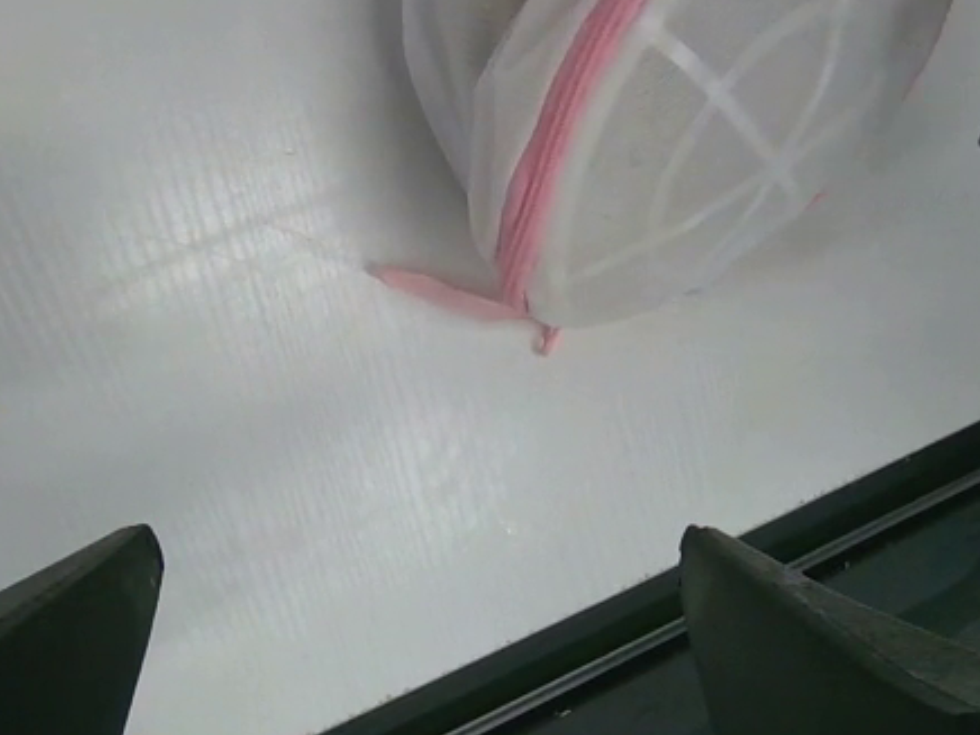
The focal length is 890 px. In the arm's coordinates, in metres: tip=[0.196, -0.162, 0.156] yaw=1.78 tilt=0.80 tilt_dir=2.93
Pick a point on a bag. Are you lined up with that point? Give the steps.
Bag: at (652, 68)
Going straight down, the gripper lands at: (247, 423)
Offset right in the image ≈ 0.080 m
Offset up in the image ≈ 0.093 m
Image right, in the arm's axes = (cos(yaw), sin(yaw)) = (cos(1.78), sin(1.78)) = (-0.208, 0.978)
Image up, in the arm's axes = (-sin(yaw), cos(yaw)) = (-0.978, -0.208)
Move = offset right × image right + offset up × image up = 0.080 × (-0.208, 0.978) + 0.093 × (-0.978, -0.208) = (-0.108, 0.059) m
Goal = tip + move = (0.196, -0.162) + (-0.108, 0.059) = (0.088, -0.103) m
Length of the move = √((-0.108)² + 0.059²) = 0.123 m
Lined up (within 0.02 m)? 0.123 ≥ 0.02, so no
